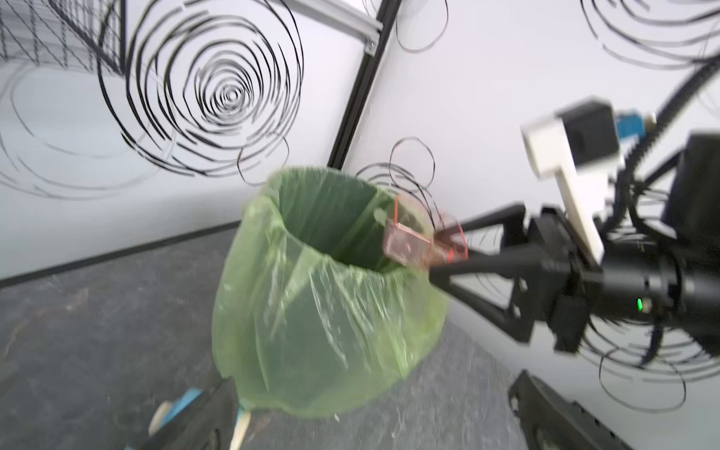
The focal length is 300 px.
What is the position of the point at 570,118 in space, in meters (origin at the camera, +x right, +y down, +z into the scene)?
(0.124, -0.058, 0.169)

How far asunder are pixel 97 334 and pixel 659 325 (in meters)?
0.561

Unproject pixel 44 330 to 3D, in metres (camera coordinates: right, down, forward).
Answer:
(-0.367, 0.115, 0.369)

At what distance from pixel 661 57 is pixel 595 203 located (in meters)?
0.443

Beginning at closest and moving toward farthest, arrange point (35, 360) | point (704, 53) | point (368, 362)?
point (368, 362), point (35, 360), point (704, 53)

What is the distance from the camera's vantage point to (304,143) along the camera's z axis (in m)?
0.707

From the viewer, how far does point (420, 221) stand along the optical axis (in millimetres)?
378

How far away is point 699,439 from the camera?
486 millimetres

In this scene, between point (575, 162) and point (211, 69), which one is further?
point (211, 69)

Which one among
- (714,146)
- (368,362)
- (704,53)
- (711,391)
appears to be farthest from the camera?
(711,391)

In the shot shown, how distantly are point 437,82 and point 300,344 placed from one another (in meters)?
0.574

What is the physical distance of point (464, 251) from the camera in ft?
0.879

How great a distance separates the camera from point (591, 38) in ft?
1.527

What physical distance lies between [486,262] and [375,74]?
61.9 centimetres

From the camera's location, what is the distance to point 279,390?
25.8cm

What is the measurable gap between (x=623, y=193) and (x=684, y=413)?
1.930 ft

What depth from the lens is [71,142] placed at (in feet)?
1.294

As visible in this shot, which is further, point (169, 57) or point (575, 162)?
point (169, 57)

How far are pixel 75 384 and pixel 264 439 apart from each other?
209mm

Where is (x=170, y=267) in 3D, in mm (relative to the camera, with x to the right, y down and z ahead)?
(-302, 63, 497)

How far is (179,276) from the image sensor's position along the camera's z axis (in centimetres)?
49.1

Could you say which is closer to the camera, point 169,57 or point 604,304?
point 604,304

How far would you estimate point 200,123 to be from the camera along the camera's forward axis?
0.501 m
